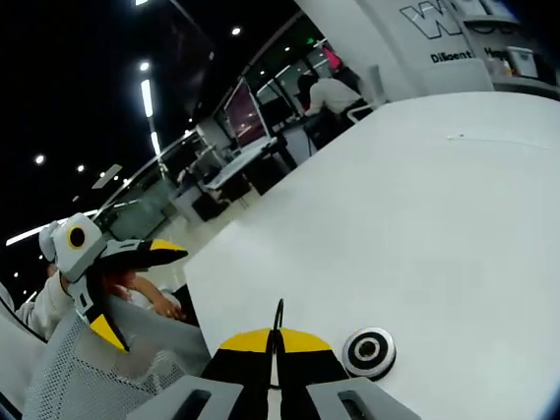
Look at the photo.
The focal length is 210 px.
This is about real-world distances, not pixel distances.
the spot at pixel 410,241 to the spot at pixel 217,286 dist - 31 centimetres
straight-line distance the spot at pixel 432,197 to the spot at pixel 250,254 - 31 centimetres
distance from camera to the spot at pixel 250,254 - 37 centimetres
the spot at pixel 309,172 depth value - 57 centimetres
the spot at pixel 432,197 depth from viewpoint - 23 centimetres
range to the spot at pixel 435,298 - 13 centimetres
